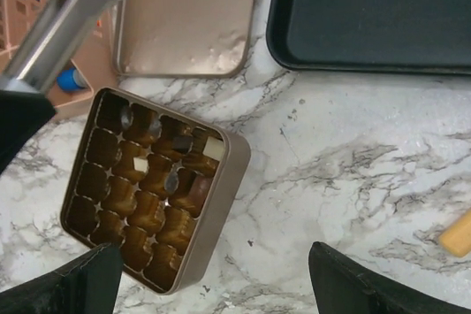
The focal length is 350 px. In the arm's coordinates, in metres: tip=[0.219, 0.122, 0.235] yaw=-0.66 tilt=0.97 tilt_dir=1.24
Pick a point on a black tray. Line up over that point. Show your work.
Black tray: at (414, 32)
Going straight down, the gripper lands at: (319, 230)
Error right in the image ≈ 0.090 m
Error up in the image ≈ 0.178 m
Image right, in the arm's axes = (cos(yaw), sin(yaw)) = (cos(-0.66), sin(-0.66)) = (0.790, -0.613)
Image up, in the arm's axes = (-sin(yaw), cos(yaw)) = (0.613, 0.790)
Move = error right × image right + error up × image up = 0.090 × (0.790, -0.613) + 0.178 × (0.613, 0.790) = (0.180, 0.085) m
Target = tip + move = (0.219, 0.122) + (0.180, 0.085) = (0.399, 0.207) m
Distance to move = √(0.180² + 0.085²) = 0.199 m
Lined up before the move (within 0.02 m)? 0.199 ≥ 0.02, so no
